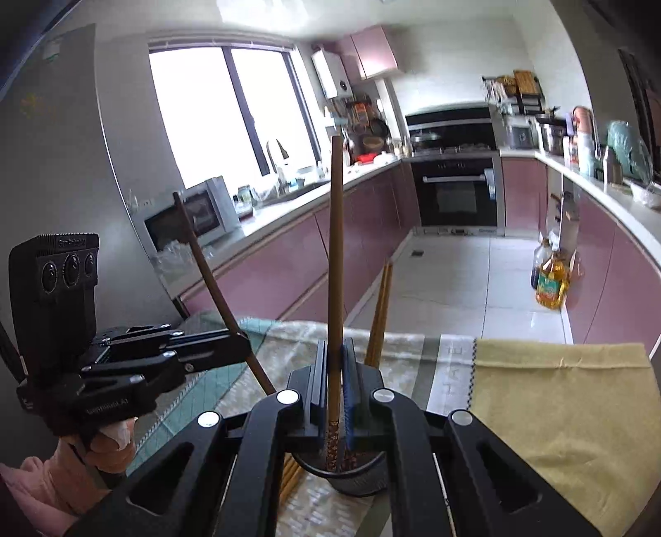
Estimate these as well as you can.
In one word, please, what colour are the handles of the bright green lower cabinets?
Pink.
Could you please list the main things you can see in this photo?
I can see a black gripper, wooden sticks in a dark holder, a table covering, kitchen cabinets, a microwave, an oven, a window and bottles.
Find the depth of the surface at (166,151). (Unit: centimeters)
97.5 centimetres
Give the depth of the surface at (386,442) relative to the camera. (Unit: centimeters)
6.8 centimetres
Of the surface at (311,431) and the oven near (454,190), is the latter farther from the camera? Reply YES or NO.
YES
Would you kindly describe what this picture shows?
A black gripper reaches toward wooden sticks standing in a dark holder on a covered table, with a bright kitchen behind it and another gripper held by a hand on the left.
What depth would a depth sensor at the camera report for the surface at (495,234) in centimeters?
190.2 centimetres
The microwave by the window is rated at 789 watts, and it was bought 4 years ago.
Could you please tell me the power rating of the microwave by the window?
789 watts.
